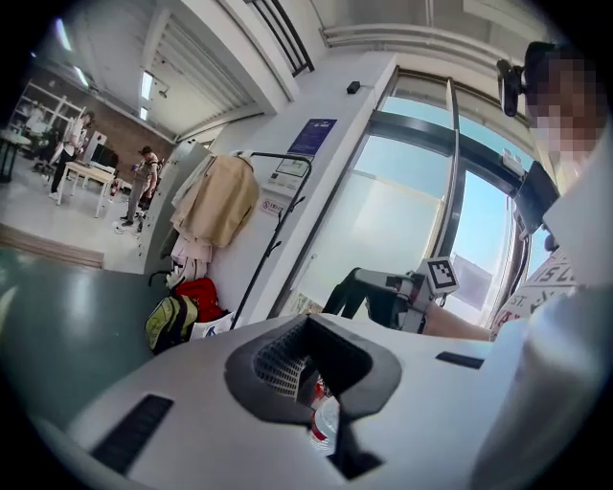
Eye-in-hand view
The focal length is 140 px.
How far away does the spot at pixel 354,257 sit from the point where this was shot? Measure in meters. 1.195
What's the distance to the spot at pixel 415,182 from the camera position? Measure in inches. 43.0
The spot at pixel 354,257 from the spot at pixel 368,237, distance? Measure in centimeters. 20.8
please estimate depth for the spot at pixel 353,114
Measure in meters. 1.024
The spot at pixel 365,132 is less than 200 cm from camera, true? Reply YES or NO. YES.
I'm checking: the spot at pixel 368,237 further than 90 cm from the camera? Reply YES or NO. YES.
